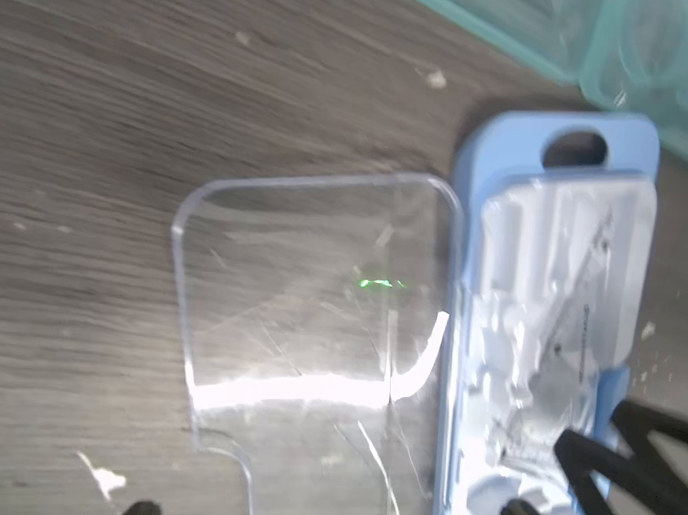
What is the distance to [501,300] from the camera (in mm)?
181

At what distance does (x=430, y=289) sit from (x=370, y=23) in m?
0.096

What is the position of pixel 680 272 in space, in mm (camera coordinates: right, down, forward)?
(186, 9, 258)

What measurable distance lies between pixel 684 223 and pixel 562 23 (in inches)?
5.27

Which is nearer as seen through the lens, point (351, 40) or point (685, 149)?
point (351, 40)

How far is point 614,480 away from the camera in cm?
16.0

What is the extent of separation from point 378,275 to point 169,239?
7.9 centimetres

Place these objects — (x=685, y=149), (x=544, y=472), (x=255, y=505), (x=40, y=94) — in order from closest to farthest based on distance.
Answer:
(x=40, y=94)
(x=255, y=505)
(x=544, y=472)
(x=685, y=149)

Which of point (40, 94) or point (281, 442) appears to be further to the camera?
point (281, 442)

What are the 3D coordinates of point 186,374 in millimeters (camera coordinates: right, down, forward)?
(-55, 39, 149)

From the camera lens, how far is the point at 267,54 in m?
0.142

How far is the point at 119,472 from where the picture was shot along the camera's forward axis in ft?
0.474

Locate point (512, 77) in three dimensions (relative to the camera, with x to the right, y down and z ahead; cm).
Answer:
(6.6, -6.6, 18.4)

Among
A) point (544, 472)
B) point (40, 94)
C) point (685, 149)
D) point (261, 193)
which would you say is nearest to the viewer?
point (40, 94)

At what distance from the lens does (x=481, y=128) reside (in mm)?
175

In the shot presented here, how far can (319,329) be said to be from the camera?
0.167 metres

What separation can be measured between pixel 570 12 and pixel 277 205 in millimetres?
141

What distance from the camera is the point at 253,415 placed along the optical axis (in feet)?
0.532

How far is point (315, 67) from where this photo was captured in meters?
0.149

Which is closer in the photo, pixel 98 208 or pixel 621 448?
pixel 98 208

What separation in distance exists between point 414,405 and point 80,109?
163 millimetres

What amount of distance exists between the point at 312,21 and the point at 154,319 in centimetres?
10.4

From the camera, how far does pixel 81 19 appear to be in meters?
0.119
